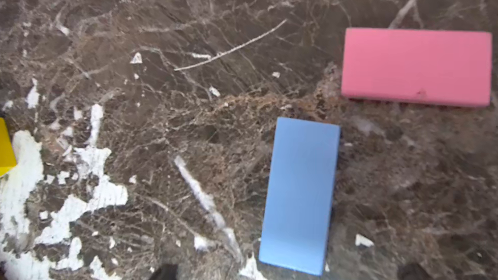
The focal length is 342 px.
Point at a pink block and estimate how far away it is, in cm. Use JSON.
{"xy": [416, 67], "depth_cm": 14.7}
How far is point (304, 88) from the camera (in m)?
0.171
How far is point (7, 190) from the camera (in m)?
0.202
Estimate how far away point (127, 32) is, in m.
0.197
